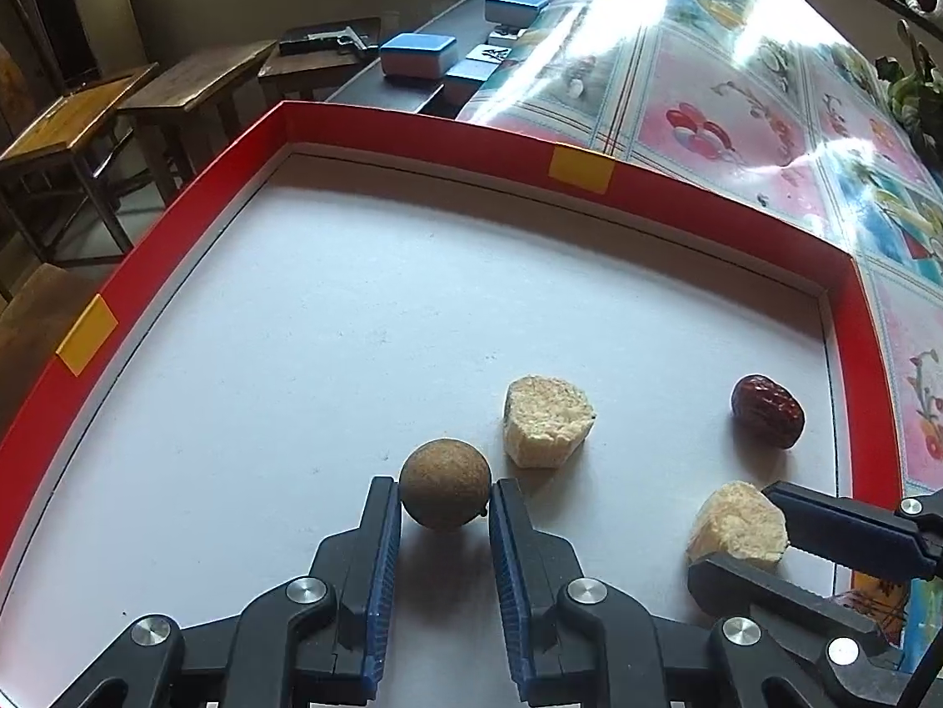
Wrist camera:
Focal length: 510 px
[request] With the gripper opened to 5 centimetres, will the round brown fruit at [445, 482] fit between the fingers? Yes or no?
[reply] yes
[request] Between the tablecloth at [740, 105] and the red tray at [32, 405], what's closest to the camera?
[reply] The nearer one is the red tray.
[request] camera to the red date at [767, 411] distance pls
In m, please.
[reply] Close to 0.137 metres.
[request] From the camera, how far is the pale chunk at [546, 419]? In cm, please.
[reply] Approximately 13.0 centimetres.
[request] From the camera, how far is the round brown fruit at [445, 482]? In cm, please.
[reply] Its depth is about 11.2 centimetres.
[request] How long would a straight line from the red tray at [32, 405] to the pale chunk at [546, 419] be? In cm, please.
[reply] Straight line: 15.3 centimetres.
